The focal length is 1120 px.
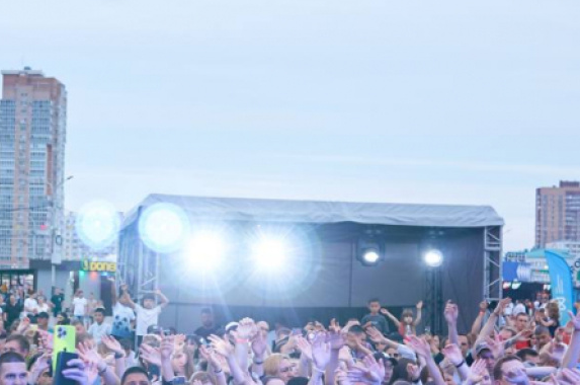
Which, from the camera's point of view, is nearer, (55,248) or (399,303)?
(399,303)

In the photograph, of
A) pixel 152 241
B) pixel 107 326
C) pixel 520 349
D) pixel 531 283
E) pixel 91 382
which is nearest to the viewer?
pixel 91 382

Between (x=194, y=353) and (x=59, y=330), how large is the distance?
6.25m

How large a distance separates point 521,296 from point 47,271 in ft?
56.0

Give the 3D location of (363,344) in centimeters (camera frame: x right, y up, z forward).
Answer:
(77, -160, 1180)

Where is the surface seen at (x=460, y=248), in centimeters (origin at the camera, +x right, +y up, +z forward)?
(334, -112, 2248)

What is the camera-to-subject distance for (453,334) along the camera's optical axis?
549 inches

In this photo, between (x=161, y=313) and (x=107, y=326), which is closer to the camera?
(x=107, y=326)

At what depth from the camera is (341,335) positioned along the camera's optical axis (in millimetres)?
9041

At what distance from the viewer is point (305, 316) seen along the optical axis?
916 inches

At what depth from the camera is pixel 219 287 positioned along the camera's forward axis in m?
21.7

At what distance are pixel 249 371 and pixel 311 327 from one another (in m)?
6.39

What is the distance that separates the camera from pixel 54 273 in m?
39.4

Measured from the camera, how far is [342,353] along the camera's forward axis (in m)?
10.4

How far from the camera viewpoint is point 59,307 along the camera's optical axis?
30.6 metres

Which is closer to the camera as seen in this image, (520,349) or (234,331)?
(234,331)

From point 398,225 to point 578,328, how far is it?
39.1 feet

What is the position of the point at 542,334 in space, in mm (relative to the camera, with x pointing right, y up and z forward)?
(3505, -1993, 15956)

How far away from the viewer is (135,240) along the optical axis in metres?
22.9

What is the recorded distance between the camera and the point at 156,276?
67.6 ft

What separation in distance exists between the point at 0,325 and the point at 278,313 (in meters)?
9.48

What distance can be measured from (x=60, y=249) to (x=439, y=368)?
68.3 m

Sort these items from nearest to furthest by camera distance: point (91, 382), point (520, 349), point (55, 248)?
1. point (91, 382)
2. point (520, 349)
3. point (55, 248)
